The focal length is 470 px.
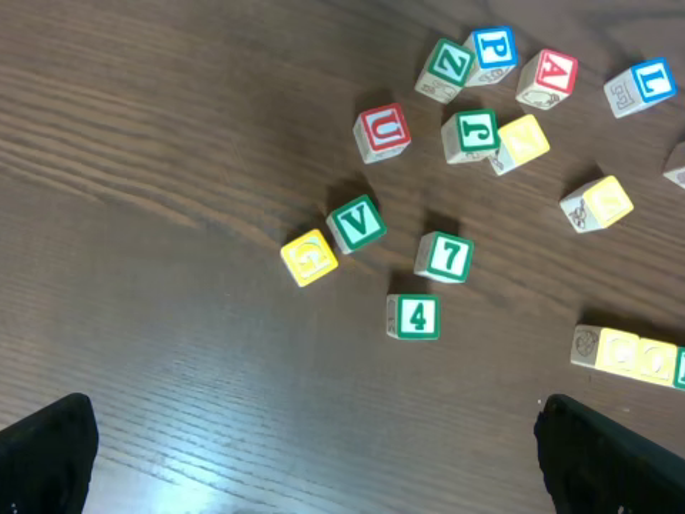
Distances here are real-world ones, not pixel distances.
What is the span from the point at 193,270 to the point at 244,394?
0.098m

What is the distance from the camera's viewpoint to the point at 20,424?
0.075 metres

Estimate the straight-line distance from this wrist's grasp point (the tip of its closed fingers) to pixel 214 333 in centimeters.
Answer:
25.3

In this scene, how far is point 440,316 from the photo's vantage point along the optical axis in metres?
0.357

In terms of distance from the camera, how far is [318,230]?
1.143 feet

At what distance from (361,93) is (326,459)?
276 millimetres

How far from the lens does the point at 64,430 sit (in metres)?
0.083

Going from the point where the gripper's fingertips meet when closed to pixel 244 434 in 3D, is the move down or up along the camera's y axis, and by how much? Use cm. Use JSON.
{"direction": "down", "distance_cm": 9.4}

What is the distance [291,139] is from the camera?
0.351m

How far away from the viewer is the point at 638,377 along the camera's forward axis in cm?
34.5

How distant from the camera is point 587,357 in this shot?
352 millimetres

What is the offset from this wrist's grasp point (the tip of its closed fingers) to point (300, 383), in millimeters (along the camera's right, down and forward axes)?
(-24, 59, 243)

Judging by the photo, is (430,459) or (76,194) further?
(430,459)

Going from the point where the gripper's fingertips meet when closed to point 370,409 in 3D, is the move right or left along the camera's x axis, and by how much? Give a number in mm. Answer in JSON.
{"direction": "right", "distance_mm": 27}

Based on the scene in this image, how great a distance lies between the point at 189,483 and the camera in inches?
12.65

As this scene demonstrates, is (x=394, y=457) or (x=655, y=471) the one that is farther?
(x=394, y=457)

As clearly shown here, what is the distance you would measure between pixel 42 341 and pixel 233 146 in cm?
19.6

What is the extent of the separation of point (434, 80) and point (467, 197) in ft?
0.299

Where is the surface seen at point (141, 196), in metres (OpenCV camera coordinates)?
(-0.147, -0.045, 0.331)

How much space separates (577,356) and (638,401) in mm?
66

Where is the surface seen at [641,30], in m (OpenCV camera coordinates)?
(0.249, -0.189, 0.400)

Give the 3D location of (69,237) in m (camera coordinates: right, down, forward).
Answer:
(-0.198, -0.014, 0.322)

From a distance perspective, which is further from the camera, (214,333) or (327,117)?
(327,117)

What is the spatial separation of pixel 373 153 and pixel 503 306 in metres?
0.154

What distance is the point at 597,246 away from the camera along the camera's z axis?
1.245 feet
